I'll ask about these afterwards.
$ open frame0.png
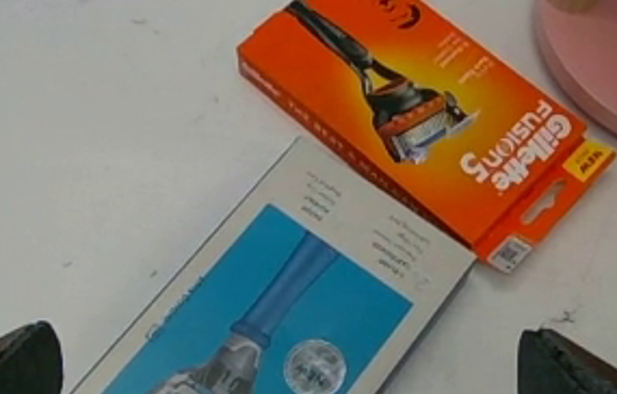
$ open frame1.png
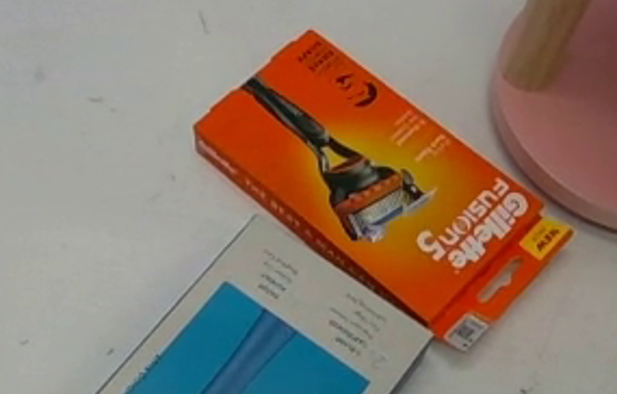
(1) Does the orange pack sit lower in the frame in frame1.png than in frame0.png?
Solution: yes
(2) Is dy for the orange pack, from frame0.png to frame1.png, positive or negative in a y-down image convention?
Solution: positive
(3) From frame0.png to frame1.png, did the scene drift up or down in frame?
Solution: down
